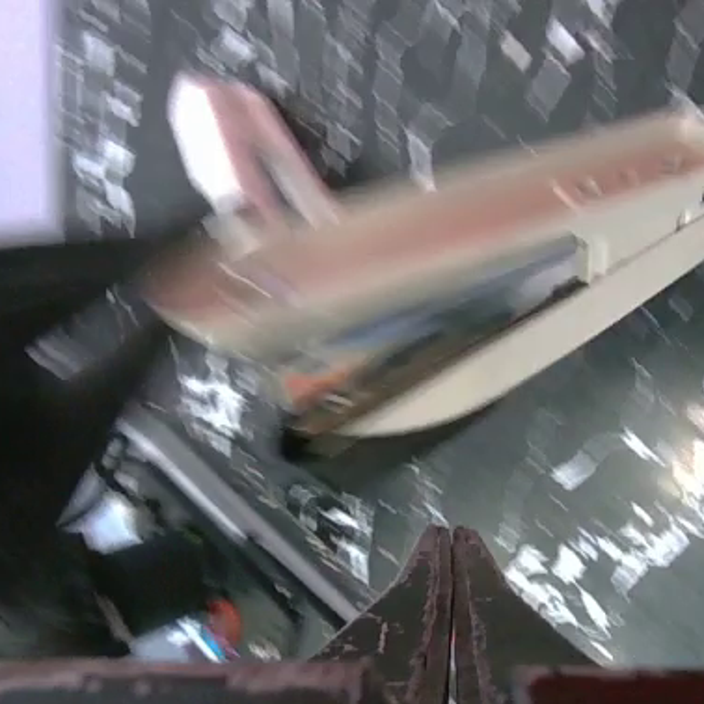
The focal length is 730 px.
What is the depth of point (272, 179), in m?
0.335
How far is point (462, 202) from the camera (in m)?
0.183
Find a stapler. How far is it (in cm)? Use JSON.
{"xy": [395, 306], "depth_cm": 17.3}
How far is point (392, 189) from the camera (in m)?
0.314
